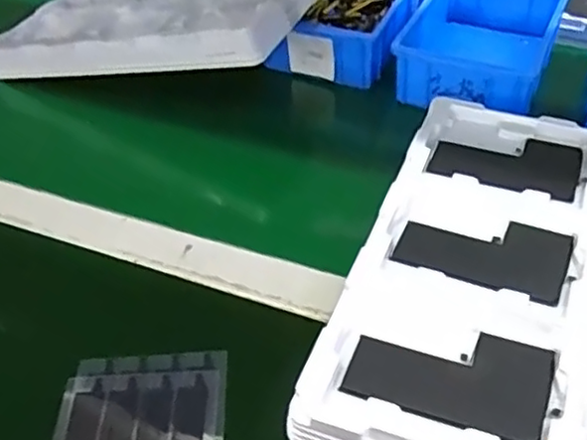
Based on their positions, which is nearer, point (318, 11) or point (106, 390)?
point (106, 390)

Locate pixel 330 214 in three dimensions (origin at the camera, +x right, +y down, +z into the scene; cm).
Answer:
(4.2, -0.6, 70.3)

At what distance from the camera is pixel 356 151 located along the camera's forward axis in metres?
0.690

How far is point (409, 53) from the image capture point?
0.595 metres

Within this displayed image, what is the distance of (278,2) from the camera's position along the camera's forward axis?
0.577 meters

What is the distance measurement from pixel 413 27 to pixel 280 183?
20.4cm

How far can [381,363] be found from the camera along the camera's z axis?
1.200 feet

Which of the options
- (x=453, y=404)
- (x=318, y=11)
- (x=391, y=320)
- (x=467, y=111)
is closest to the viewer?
(x=453, y=404)

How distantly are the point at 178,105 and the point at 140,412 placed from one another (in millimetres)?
351

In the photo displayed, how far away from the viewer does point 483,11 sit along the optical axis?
28.16 inches

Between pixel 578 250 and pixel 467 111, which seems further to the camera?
pixel 467 111

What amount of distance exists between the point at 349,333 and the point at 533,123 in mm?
256

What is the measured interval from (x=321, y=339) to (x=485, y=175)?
0.191 metres

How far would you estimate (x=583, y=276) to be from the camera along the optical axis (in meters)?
0.395

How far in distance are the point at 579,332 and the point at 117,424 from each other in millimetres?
275

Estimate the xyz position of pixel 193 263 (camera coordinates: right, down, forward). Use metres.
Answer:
(-0.071, 0.032, 0.490)

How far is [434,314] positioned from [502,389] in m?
0.060

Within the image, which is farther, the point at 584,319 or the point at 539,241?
the point at 539,241

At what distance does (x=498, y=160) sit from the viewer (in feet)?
1.605

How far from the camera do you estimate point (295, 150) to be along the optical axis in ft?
2.254

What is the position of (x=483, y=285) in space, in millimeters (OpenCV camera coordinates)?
(117, 40, 397)

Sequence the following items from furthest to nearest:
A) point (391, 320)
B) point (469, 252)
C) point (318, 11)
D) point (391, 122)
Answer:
point (318, 11), point (391, 122), point (469, 252), point (391, 320)

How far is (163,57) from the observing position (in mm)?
571
